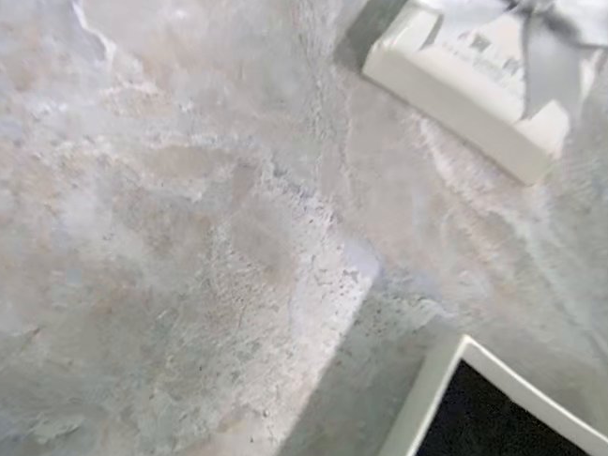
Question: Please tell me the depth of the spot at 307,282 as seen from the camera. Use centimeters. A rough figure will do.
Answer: Its depth is about 21 cm.

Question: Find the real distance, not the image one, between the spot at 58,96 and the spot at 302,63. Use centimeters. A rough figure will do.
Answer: Around 9 cm, point to point.

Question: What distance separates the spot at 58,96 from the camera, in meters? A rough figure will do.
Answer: It's 0.22 m away.

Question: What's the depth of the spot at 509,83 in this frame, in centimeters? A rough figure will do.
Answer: Around 22 cm.

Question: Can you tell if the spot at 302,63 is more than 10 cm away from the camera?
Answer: yes

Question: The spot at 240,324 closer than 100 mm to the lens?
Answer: no

